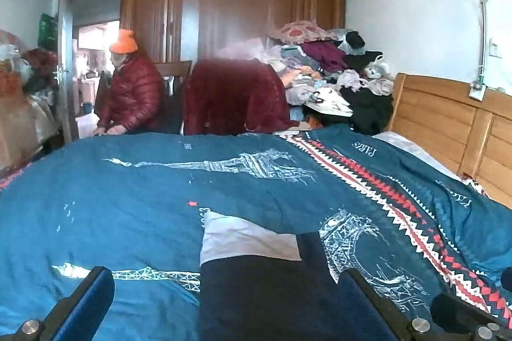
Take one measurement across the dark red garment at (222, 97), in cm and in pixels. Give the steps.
Physical size ~ 65.2 cm
Edge pixels: (184, 97), (285, 97)
Size in pixels = 285 - 184 = 101 px
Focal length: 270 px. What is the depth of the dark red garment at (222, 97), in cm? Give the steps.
Distance from the camera = focal length * physical size / size in pixels = 270 * 65.2 / 101 = 174.3 cm
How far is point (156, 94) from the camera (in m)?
1.58
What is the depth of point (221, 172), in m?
0.95
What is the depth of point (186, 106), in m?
1.67
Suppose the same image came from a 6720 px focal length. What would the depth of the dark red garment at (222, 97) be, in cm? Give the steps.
Distance from the camera = focal length * physical size / size in pixels = 6720 * 65.2 / 101 = 4338.1 cm
